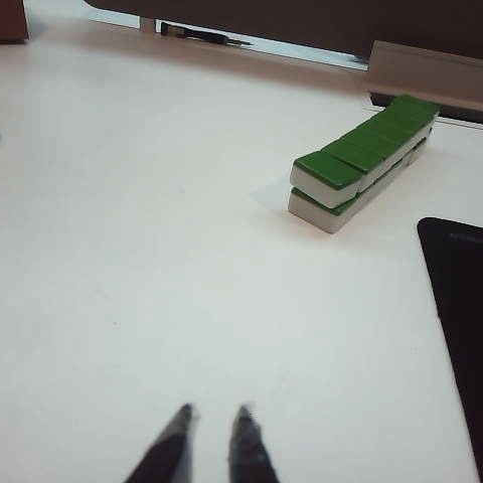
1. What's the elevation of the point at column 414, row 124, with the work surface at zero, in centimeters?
4.4 cm
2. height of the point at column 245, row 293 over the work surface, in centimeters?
0.0 cm
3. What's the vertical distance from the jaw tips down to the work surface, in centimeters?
11.5 cm
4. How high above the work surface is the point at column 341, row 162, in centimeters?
4.4 cm
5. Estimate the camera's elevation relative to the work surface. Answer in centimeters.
20.5 cm
